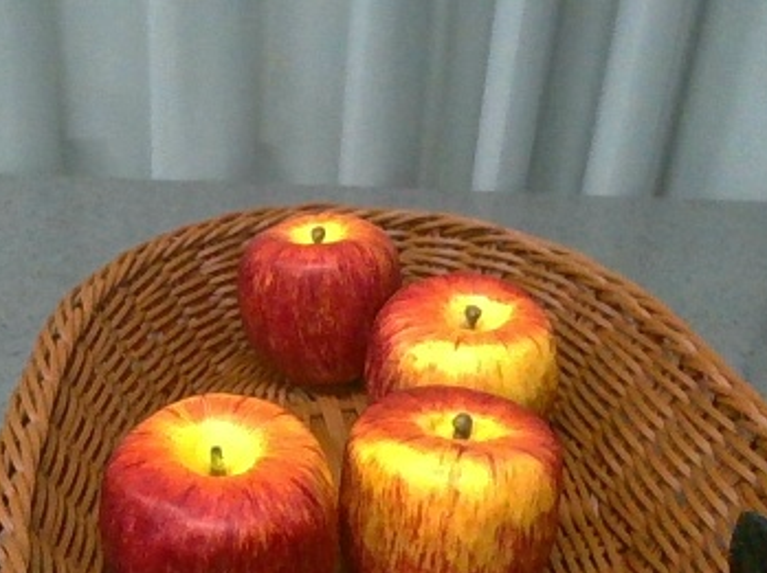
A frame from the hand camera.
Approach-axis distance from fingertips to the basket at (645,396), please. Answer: 0.191 m forward.
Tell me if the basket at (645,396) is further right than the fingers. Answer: Yes.
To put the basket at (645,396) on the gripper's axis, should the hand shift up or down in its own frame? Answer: Down.
